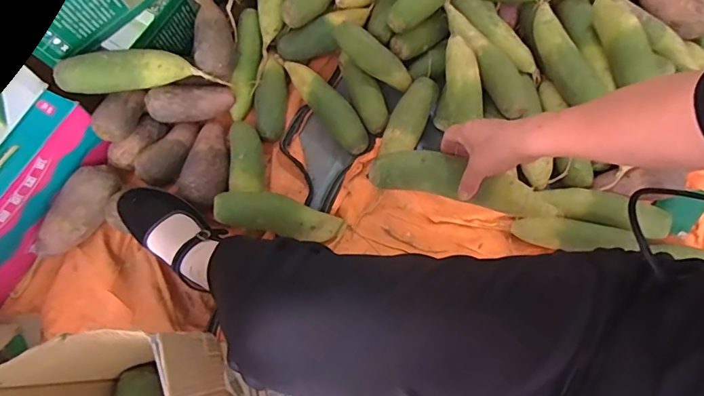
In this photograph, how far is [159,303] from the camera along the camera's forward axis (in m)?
0.709

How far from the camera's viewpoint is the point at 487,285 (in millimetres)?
350

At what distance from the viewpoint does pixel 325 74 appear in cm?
86.6

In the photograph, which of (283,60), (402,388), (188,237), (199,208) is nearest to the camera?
(402,388)

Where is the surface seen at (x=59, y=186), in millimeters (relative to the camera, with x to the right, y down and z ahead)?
(-476, -18, 725)

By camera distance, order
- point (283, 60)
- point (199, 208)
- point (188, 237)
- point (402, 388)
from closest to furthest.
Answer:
point (402, 388) < point (188, 237) < point (199, 208) < point (283, 60)

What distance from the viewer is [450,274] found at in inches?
13.93

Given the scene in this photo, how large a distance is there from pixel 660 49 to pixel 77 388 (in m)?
0.970

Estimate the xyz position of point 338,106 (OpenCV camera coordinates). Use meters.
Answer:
(-0.024, -0.162, 0.787)

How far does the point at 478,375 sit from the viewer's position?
1.076ft

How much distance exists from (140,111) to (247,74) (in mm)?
197

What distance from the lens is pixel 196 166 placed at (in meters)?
0.732

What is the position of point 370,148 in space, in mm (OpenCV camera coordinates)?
(33, -87, 793)

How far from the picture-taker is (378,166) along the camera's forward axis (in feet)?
1.841

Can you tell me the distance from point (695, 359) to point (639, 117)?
19.6cm

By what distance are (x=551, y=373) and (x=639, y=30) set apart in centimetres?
62.9

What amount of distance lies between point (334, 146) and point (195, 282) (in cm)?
33.1

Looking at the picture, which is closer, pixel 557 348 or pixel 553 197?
pixel 557 348

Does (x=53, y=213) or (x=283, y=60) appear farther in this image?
(x=283, y=60)

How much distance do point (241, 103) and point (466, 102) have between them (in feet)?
1.322

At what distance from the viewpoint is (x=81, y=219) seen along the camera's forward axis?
0.713 metres

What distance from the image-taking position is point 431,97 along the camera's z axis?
2.576 ft

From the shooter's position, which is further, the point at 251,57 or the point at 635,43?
the point at 251,57
